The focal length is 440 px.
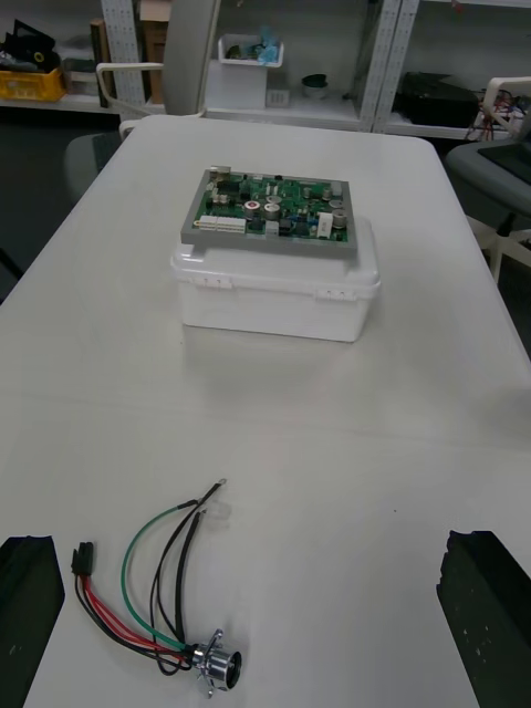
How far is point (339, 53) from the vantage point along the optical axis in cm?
271.9

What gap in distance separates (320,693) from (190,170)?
0.89 m

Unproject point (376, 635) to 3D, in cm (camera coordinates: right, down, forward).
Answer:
(9.4, 23.2, 35.1)

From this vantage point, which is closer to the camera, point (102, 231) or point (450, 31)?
point (102, 231)

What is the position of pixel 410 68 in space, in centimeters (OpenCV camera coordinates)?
(94.7, -180.9, 272.6)

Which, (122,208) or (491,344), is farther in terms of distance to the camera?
(122,208)

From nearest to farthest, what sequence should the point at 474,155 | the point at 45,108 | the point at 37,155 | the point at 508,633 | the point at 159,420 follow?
the point at 508,633 < the point at 159,420 < the point at 474,155 < the point at 37,155 < the point at 45,108

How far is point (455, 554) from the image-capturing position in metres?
0.10

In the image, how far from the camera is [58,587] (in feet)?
0.32

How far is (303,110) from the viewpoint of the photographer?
8.929 ft

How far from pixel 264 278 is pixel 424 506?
0.955ft

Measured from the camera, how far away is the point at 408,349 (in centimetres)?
57.9

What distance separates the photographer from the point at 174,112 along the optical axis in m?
1.34

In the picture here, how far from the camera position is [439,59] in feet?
8.79

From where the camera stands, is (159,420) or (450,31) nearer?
(159,420)

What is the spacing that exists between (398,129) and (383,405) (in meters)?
2.73

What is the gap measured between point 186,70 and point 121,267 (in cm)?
88.3

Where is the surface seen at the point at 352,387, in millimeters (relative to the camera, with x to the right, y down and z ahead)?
(110, 43, 528)

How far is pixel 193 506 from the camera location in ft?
1.37

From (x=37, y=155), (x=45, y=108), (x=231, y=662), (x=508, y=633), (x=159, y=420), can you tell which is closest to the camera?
(x=508, y=633)

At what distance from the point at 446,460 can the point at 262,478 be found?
200mm

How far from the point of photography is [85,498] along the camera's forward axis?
418 millimetres

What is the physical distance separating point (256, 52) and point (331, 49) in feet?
1.75
